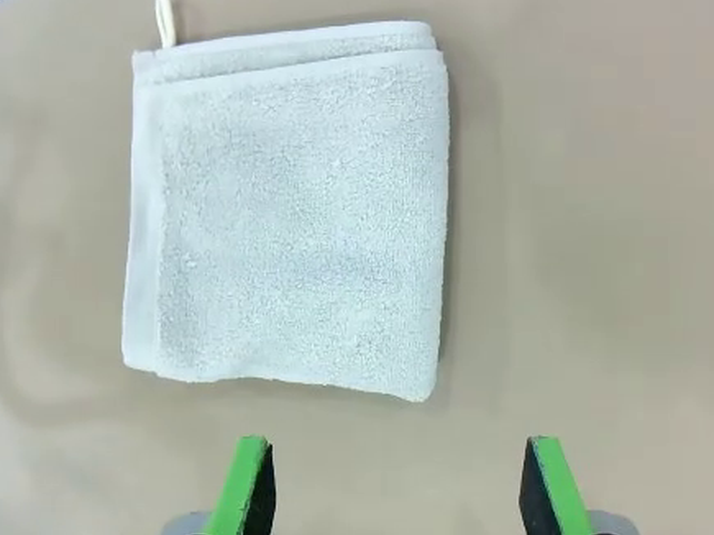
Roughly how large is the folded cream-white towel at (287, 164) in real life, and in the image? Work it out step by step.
Actual span ≈ 19.3 cm
Edges: (272, 379), (298, 30)
Apparent span = √((298 - 272)² + (379 - 30)²) = 350 px
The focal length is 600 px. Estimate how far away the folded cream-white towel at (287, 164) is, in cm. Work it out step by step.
Depth = focal length · actual span / apparent span = 600 · 19.3 / 350 = 33.1 cm
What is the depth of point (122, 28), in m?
0.313
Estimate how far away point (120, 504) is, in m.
0.405
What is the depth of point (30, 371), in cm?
39.3
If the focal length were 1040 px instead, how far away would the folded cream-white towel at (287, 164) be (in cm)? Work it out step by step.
Depth = focal length · actual span / apparent span = 1040 · 19.3 / 350 = 57.3 cm
